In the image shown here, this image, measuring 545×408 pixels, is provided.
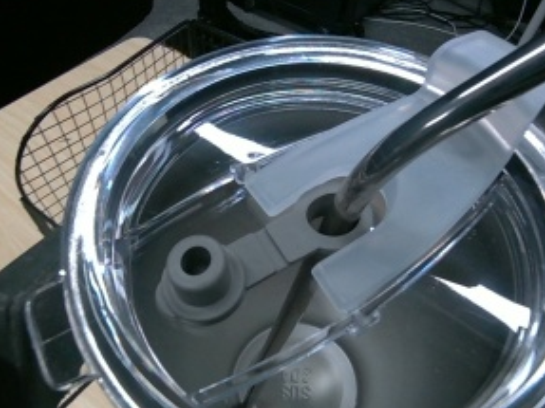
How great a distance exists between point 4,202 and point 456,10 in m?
2.030

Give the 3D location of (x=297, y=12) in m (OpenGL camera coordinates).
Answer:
(0.105, 0.809, -1.725)

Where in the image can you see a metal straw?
[483,74]

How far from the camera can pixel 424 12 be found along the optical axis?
184.9 centimetres

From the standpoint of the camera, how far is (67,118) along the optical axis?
0.512 metres

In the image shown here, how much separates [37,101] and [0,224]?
0.644ft

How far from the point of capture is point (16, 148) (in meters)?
0.487

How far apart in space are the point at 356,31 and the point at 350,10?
0.409 feet

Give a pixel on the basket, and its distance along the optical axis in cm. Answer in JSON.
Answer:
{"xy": [103, 105], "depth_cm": 53.9}

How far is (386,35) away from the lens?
5.739 ft

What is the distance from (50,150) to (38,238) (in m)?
0.124

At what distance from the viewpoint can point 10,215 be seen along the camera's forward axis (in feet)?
1.414

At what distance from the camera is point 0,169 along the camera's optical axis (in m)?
0.468

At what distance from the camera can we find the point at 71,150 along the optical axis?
1.600 ft

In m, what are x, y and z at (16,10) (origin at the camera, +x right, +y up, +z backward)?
(-0.628, 0.476, -1.005)

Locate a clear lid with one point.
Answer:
(331, 247)

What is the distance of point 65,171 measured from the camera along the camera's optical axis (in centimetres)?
46.7
